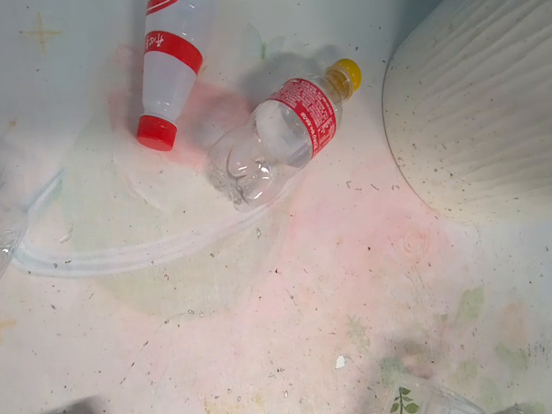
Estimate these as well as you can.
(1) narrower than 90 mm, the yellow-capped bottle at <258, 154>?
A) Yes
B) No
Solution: A
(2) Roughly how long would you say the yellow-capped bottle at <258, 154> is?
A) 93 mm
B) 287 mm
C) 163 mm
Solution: C
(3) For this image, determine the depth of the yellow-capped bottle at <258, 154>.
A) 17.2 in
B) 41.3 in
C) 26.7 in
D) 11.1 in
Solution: D
